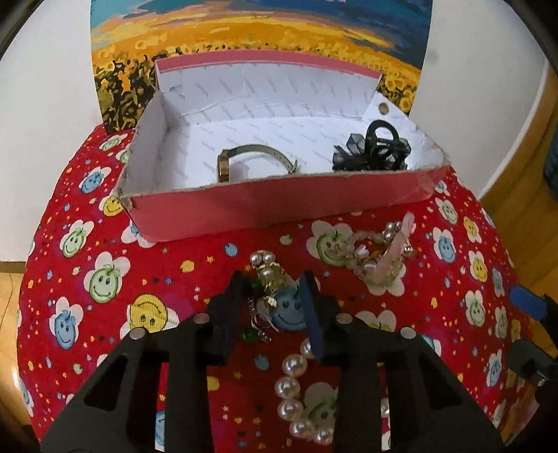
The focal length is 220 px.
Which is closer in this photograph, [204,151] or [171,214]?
[171,214]

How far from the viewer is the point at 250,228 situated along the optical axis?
0.16 m

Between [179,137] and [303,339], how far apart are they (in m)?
0.25

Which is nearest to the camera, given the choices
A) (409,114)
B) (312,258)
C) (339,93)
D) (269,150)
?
(312,258)

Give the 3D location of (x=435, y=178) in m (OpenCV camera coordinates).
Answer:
(0.171, -0.048, 0.175)

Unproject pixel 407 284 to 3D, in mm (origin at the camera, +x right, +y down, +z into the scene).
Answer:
(112, 51, 148)

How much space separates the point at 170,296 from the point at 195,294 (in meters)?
0.02

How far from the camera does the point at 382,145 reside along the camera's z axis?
0.543 ft

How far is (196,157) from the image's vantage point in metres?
0.21

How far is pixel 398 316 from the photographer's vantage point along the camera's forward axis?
0.13 meters

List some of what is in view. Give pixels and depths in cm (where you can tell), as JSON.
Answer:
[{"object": "pink flower hair clip", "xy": [379, 251]}, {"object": "white pearl bracelet", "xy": [296, 390]}, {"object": "gold-and-pearl brooch", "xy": [266, 278], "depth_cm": 13.7}, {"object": "metal-banded wristwatch", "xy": [224, 166], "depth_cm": 16.3}, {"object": "black ribbon hair clip", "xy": [373, 149], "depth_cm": 16.9}]

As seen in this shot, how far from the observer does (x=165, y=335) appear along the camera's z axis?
6.6 cm

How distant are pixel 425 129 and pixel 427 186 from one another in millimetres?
261

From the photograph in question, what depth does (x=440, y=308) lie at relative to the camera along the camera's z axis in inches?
5.29

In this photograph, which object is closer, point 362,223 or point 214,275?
point 214,275

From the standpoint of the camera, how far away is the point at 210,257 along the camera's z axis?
14.8cm

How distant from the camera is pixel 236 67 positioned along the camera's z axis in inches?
8.03

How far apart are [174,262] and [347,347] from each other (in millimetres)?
126
